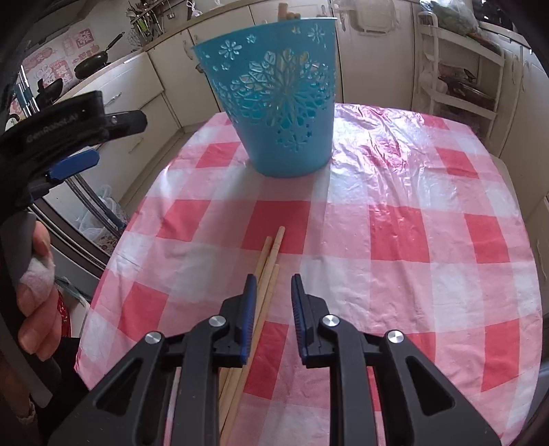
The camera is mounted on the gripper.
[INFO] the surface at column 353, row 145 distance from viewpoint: 9.2 inches
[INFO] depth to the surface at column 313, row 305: 3.6 inches
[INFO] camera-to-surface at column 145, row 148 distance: 42.2 inches
